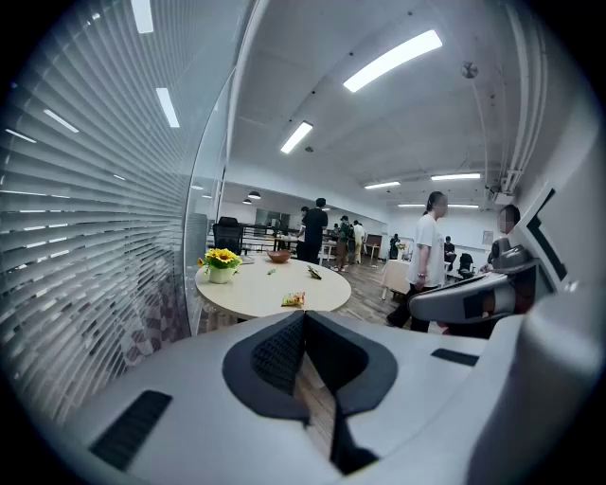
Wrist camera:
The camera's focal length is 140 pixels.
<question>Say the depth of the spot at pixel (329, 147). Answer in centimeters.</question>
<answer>372.4 centimeters</answer>
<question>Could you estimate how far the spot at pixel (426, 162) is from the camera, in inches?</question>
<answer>121.9 inches</answer>
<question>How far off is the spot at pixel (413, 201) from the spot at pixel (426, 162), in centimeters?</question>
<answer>271.9 centimeters</answer>
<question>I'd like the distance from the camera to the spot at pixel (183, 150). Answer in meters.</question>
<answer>0.525 meters</answer>
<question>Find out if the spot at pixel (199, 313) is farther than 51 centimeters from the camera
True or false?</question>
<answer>True</answer>
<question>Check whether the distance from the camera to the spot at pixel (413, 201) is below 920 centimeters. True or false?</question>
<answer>True</answer>
